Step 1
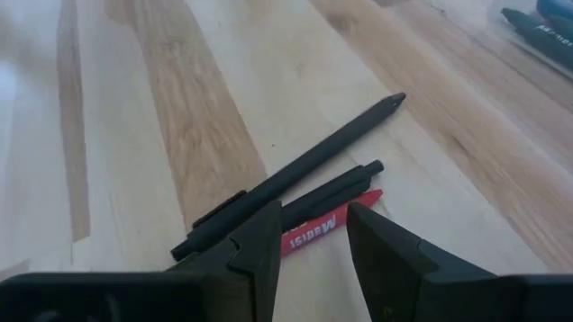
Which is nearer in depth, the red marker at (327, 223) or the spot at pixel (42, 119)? the red marker at (327, 223)
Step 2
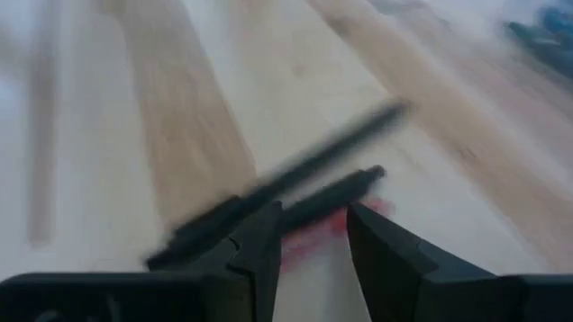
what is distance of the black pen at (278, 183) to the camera 13.1 cm
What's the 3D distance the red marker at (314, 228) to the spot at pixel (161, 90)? 11.9 cm
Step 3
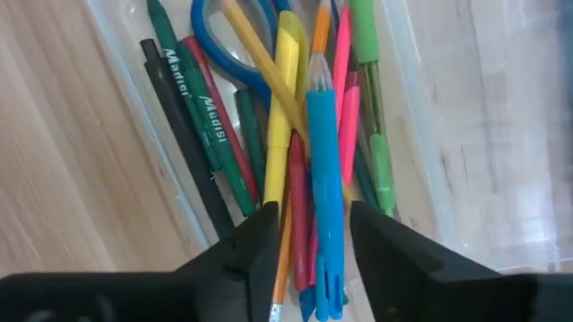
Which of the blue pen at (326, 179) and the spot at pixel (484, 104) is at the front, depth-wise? the blue pen at (326, 179)
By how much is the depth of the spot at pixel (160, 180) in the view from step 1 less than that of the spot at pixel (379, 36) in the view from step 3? 2.7 cm
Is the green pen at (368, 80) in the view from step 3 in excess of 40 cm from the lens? no
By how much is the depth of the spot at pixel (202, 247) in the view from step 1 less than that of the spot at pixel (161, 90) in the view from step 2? 3.9 cm
